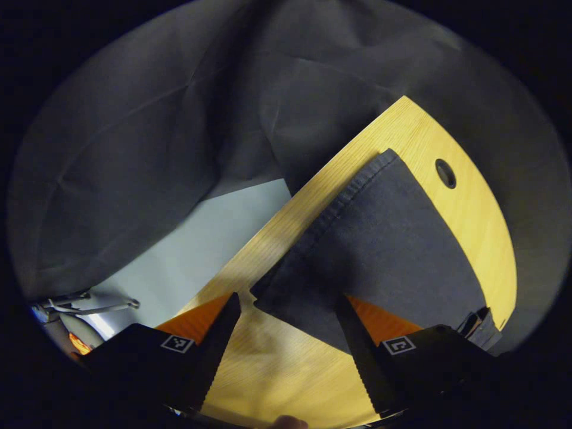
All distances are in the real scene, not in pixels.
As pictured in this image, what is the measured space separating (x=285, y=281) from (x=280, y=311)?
3.4 cm

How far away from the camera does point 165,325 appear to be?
0.256 feet

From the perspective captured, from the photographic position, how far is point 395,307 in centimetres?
16.5

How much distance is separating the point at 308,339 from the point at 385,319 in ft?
0.338

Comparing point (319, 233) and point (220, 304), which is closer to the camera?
point (220, 304)

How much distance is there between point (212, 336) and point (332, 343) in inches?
5.33

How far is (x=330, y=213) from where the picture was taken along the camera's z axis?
0.580 feet

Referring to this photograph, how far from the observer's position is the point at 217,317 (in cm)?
10.1

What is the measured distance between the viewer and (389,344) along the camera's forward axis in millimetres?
60

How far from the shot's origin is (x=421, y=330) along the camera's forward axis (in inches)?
2.45

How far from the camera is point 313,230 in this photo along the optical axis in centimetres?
17.3

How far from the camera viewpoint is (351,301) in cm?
12.5

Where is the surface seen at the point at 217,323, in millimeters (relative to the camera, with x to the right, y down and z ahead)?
(-43, 76, 94)

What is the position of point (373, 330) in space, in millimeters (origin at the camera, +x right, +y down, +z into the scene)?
(49, 74, 80)

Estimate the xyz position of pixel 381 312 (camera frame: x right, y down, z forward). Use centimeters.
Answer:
(6.4, 7.5, 10.2)

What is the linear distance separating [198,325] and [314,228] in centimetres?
13.2

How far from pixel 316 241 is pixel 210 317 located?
0.116 m

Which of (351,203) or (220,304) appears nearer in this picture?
(220,304)

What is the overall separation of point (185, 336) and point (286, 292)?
0.334 ft

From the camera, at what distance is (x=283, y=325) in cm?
15.7
